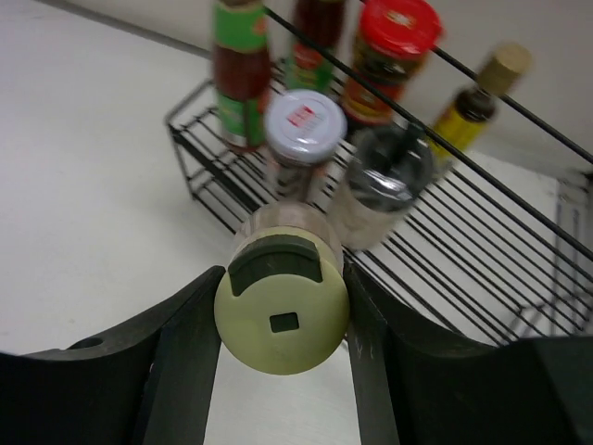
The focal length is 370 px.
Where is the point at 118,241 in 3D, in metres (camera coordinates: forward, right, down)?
(0.474, -0.234, 0.021)

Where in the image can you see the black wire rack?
(519, 278)

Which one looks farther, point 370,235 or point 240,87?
point 370,235

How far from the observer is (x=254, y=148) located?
36.9 centimetres

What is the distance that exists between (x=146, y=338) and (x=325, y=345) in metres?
0.064

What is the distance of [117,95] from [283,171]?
1.309 feet

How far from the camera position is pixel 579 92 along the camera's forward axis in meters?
0.487

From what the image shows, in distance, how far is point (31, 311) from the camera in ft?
1.415

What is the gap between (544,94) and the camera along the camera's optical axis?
1.653ft

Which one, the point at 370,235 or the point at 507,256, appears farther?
the point at 507,256

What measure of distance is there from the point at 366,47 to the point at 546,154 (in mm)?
474

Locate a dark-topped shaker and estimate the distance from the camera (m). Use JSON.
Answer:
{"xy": [389, 181], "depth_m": 0.257}

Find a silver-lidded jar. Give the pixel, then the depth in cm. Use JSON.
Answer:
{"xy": [304, 139], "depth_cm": 28.0}

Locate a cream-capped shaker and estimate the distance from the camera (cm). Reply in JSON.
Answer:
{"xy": [282, 317], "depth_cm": 12.1}

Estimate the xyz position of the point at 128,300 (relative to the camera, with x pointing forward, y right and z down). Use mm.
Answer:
(448, -209, 93)

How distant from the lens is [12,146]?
1.670ft

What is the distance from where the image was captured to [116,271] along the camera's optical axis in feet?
1.508

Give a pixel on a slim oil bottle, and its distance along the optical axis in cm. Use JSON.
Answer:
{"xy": [482, 93], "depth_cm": 27.4}

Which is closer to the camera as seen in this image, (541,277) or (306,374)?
(306,374)

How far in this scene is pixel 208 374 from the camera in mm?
112

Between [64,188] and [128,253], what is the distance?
0.134 meters

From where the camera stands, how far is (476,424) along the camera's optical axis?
42mm
